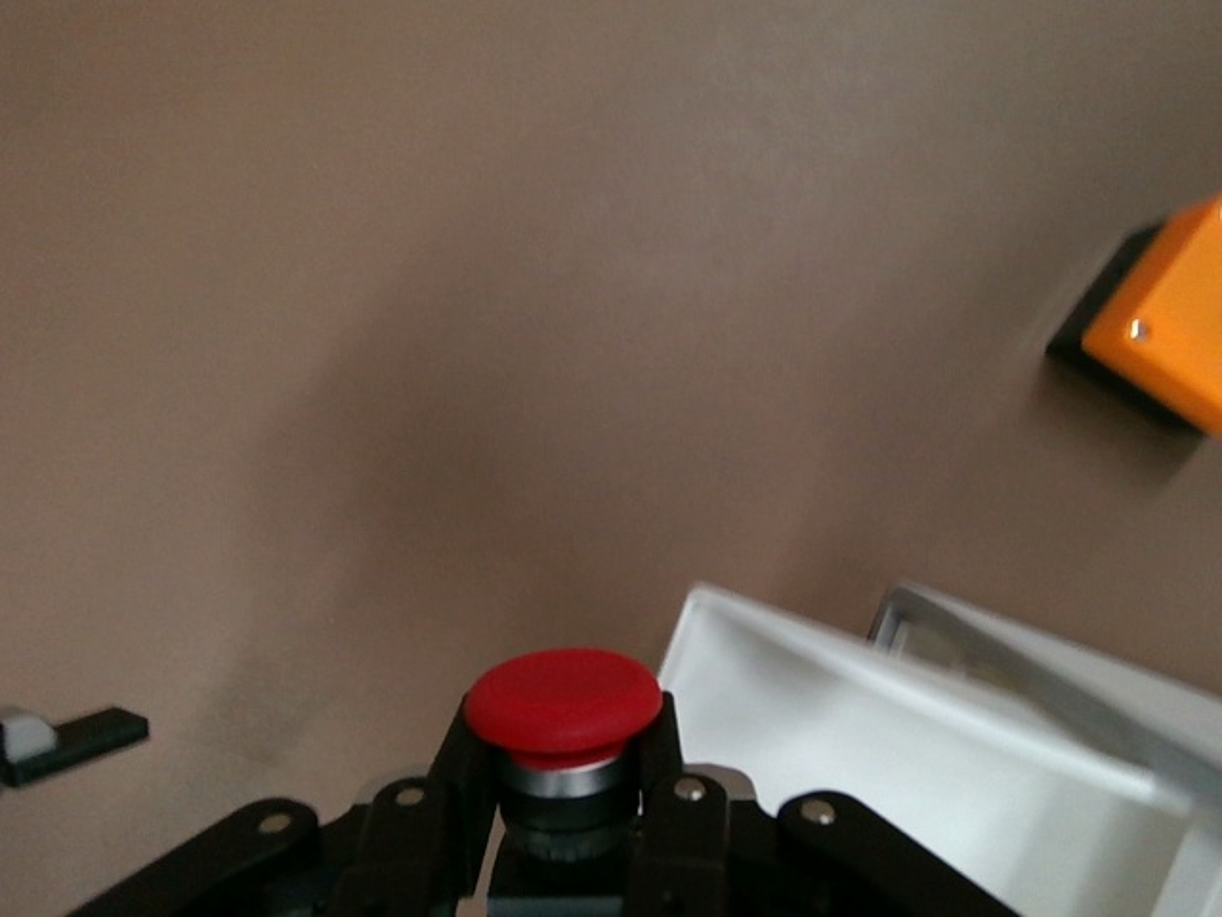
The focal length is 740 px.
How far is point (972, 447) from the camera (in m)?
0.370
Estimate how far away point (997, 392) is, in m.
0.367
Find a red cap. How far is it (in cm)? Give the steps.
Location: (562, 707)
Edge pixels: (464, 709), (659, 709)
Apparent span = 659 - 464 = 195 px
Actual span ~ 3.7 cm
Distance = focal length * actual span / apparent span = 740 * 3.7 / 195 = 14.0 cm
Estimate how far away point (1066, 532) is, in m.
0.370
